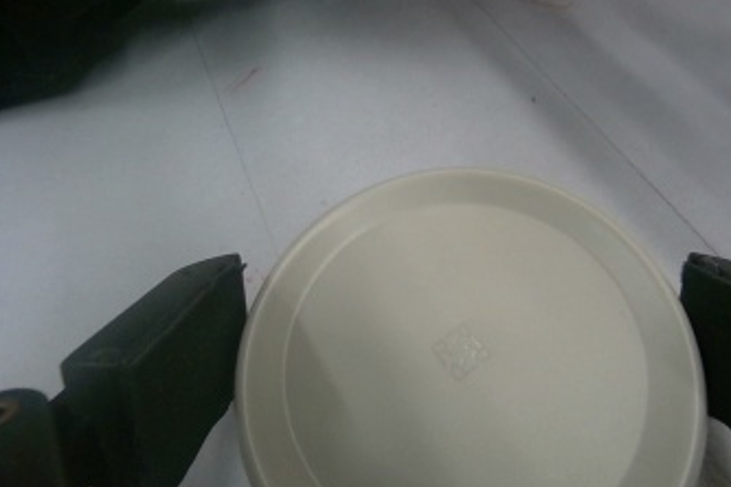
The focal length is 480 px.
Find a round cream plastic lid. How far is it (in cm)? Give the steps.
Pixel: (470, 374)
Opposite edges: (244, 341), (692, 341)
Size in pixels = 692 - 244 = 448 px
Actual size ~ 7.0 cm
Distance from the camera = focal length * actual size / size in pixels = 480 * 7.0 / 448 = 7.5 cm
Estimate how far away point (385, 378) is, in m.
0.075
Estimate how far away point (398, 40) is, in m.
0.158
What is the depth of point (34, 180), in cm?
13.9
